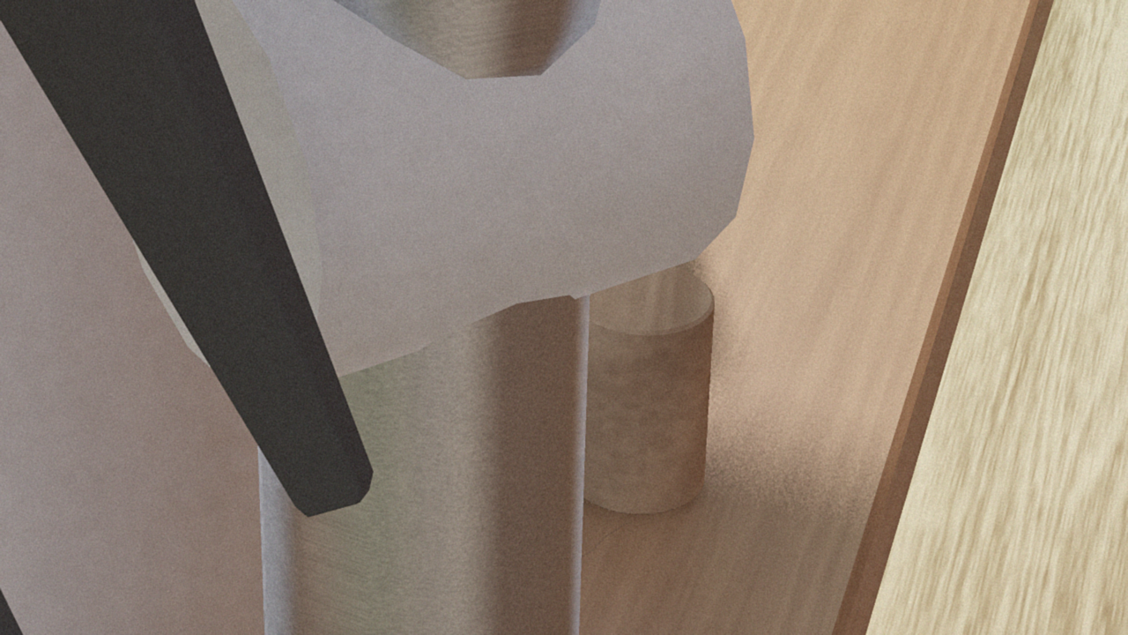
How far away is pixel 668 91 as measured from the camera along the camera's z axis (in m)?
0.37

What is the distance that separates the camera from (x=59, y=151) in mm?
447

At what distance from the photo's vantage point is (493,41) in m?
0.35

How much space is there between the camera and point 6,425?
452 millimetres

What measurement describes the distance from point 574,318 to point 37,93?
0.315ft

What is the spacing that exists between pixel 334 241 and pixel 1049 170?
2.41m

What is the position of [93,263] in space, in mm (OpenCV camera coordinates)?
(-72, -8, 464)

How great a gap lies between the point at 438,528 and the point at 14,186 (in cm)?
9.1

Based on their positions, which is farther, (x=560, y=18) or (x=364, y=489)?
(x=560, y=18)

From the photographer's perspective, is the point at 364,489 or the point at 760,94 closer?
the point at 364,489

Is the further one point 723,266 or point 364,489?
point 723,266

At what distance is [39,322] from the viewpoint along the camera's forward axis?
0.45 meters

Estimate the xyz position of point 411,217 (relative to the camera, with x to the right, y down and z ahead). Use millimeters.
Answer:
(-18, -12, 354)

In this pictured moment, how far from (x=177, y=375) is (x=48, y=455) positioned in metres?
0.04

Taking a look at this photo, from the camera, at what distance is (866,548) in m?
0.60

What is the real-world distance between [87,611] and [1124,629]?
1.72 m

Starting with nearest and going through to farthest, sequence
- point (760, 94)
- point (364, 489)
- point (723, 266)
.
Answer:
point (364, 489) → point (723, 266) → point (760, 94)

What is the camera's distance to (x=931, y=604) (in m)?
2.15

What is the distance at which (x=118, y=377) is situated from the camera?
48.0 centimetres

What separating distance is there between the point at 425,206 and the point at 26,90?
0.10 m

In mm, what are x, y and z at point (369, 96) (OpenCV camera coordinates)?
(-23, -26, 350)

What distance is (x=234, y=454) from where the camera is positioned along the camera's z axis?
524mm

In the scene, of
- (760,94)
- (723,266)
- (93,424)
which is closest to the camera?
(93,424)
